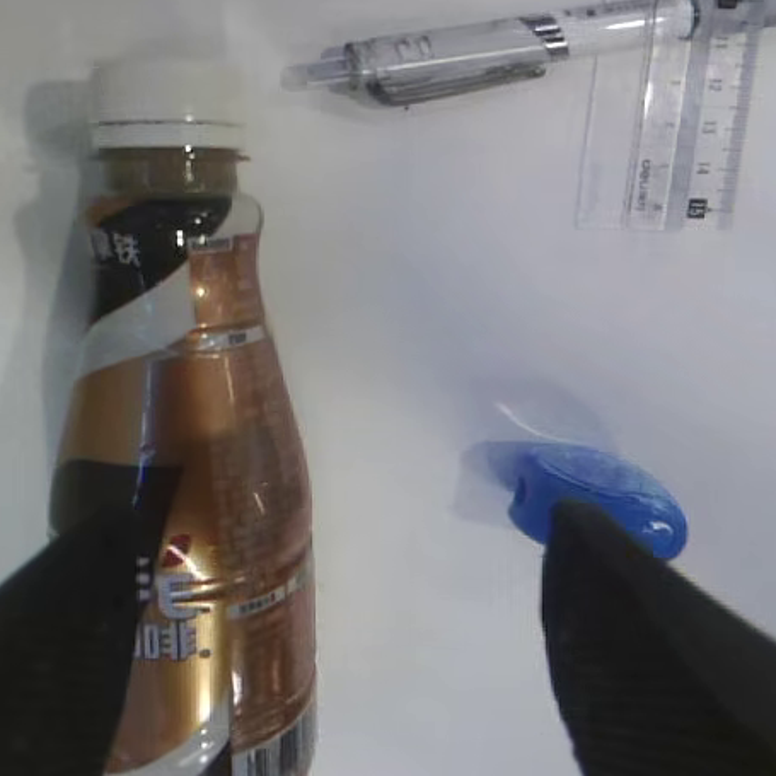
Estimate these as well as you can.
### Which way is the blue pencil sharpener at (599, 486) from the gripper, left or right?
right

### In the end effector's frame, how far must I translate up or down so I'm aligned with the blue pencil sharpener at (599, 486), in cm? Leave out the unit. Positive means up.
-3.4

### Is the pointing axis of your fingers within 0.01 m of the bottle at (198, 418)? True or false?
False

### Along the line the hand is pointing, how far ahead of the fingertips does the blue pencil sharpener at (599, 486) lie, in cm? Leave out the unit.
7.7

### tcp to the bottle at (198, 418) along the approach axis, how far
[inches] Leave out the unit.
1.9

